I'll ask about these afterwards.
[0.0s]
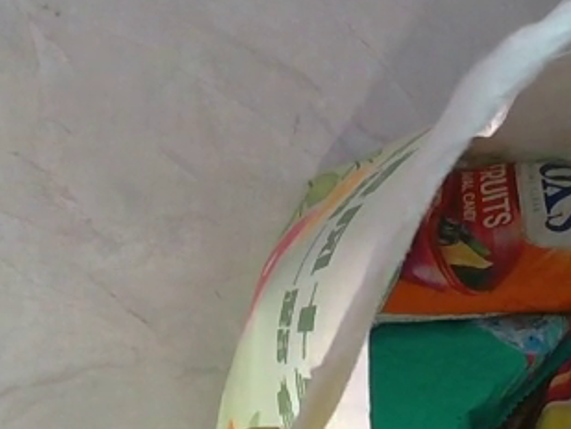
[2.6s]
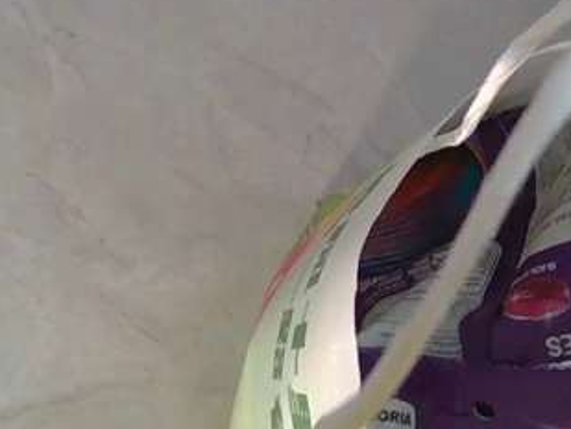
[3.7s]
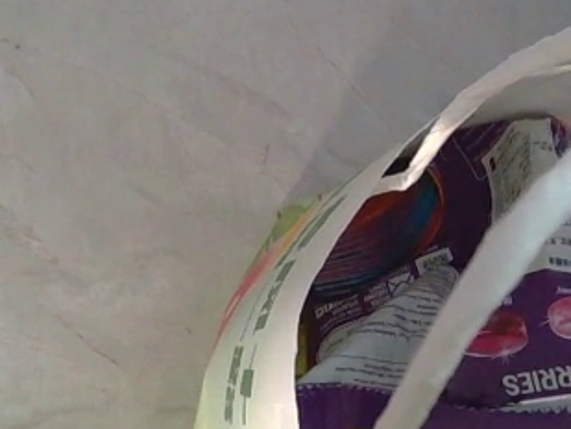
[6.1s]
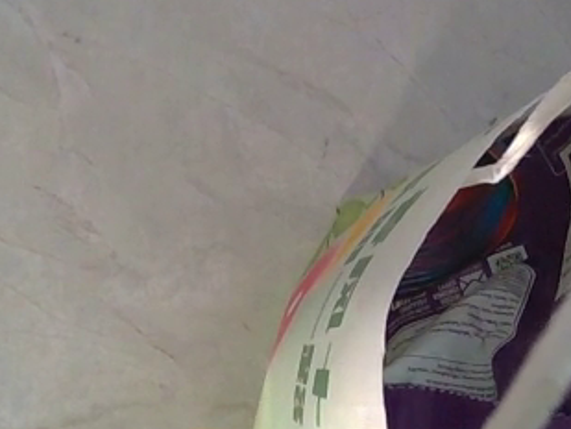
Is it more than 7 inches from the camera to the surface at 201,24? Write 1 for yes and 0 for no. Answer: 1
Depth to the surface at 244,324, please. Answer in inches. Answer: 14.8
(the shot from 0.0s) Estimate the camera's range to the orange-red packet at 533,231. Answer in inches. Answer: 10.2
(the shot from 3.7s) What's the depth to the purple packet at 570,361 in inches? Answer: 6.7
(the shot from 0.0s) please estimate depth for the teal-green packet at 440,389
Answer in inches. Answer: 9.6
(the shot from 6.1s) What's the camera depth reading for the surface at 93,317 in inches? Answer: 14.0
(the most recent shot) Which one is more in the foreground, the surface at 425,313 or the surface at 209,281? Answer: surface at 425,313
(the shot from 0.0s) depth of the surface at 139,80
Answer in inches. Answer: 15.8
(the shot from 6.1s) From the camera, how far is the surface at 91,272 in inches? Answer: 14.2
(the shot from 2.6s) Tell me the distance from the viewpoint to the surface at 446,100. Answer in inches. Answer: 18.3
